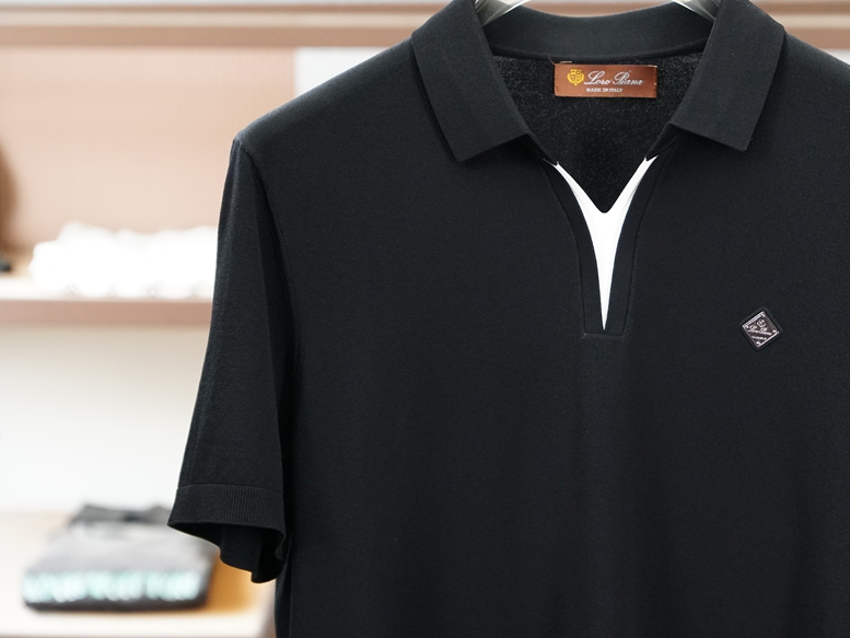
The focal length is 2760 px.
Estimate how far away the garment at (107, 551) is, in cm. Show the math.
Opposite edges: (27, 568), (212, 568)
Real size ≈ 27.3 cm
Size in the image = 212 − 27 = 185 px
Depth = focal length × real size / size in the image = 2760 × 27.3 / 185 = 407.3 cm
